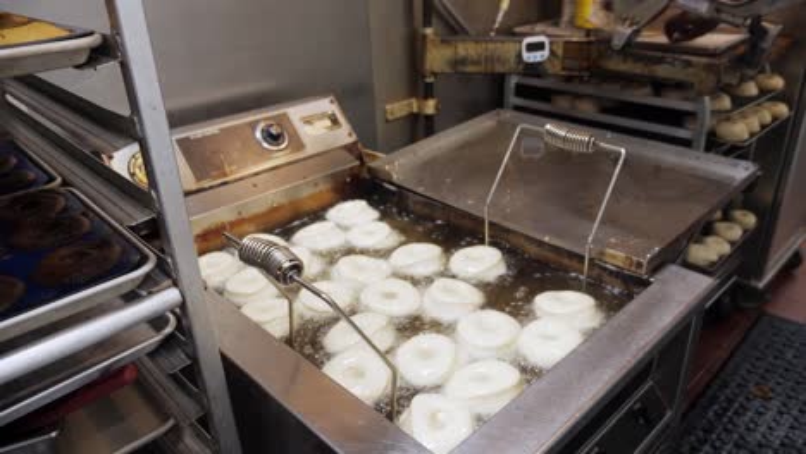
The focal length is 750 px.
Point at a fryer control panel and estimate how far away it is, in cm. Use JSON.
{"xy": [259, 141], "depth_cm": 137.1}
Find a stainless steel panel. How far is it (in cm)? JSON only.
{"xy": [574, 186], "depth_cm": 135.6}
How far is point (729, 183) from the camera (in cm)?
131.9
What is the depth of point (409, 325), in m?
1.108
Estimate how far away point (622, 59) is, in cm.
162.8
